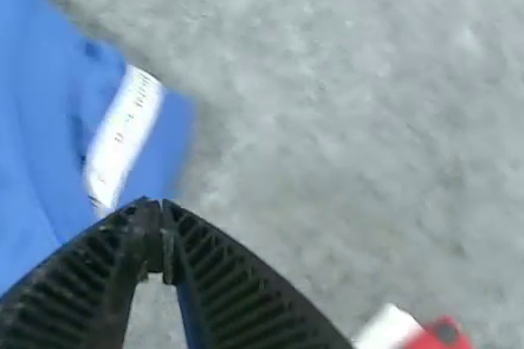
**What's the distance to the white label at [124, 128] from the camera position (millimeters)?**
191 mm.

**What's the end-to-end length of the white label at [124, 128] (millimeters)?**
49 mm.

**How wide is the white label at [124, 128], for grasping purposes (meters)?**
0.017 m.

